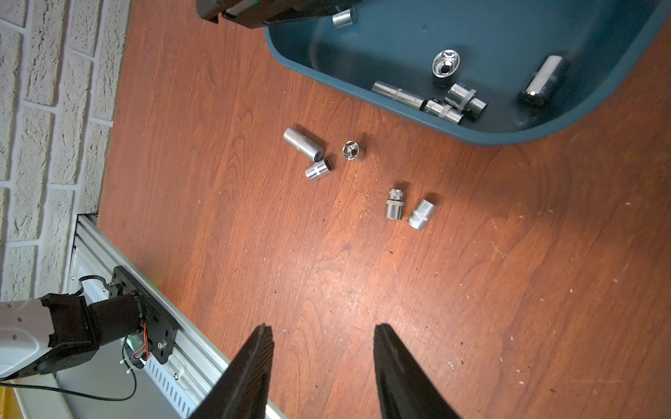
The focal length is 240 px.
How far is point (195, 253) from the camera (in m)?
0.352
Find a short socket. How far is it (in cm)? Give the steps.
Pixel: (423, 213)
Edges: (412, 227), (429, 202)
Size in pixels = √((429 − 412)² + (227 − 202)²) = 30 px
True size ≈ 2.4 cm
Distance = focal length × true size / size in pixels = 240 × 2.4 / 30 = 19.2 cm
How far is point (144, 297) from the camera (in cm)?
39.4
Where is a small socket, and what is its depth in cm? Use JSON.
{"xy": [352, 150], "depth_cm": 22.6}
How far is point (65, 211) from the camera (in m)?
0.510
